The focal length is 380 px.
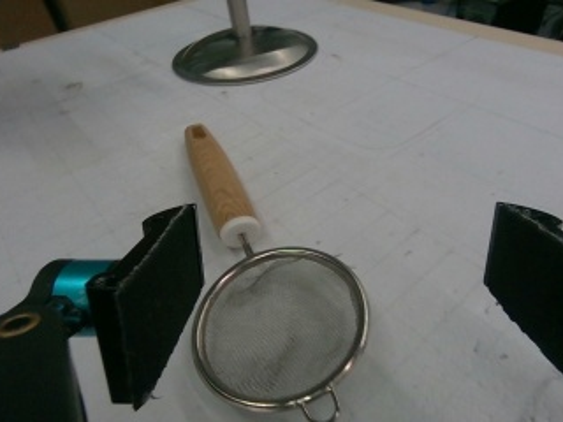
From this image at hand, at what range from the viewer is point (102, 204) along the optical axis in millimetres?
239

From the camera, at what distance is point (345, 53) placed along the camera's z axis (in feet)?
1.232

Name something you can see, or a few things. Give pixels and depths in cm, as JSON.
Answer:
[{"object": "wooden handle", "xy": [219, 183], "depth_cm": 20.8}, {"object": "sieve bowl", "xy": [282, 322], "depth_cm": 16.5}]

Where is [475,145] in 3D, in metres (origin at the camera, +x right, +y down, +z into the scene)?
(0.127, -0.043, 0.242)

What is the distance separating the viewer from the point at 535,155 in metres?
0.229

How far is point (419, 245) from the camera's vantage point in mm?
187

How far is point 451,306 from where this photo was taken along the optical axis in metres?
0.160

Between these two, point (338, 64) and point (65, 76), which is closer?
point (338, 64)

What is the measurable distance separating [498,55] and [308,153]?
22.6 centimetres

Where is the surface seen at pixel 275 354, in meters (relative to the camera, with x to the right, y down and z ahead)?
(-0.002, 0.058, 0.155)

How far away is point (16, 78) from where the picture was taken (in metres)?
0.413

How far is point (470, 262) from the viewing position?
0.176 metres

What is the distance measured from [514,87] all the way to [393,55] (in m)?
0.116

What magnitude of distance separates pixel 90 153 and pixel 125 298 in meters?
0.252

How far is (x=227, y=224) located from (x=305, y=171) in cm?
7.7

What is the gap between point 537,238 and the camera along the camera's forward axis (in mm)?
77

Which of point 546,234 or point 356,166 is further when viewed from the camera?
point 356,166

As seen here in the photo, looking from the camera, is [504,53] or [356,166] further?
[504,53]
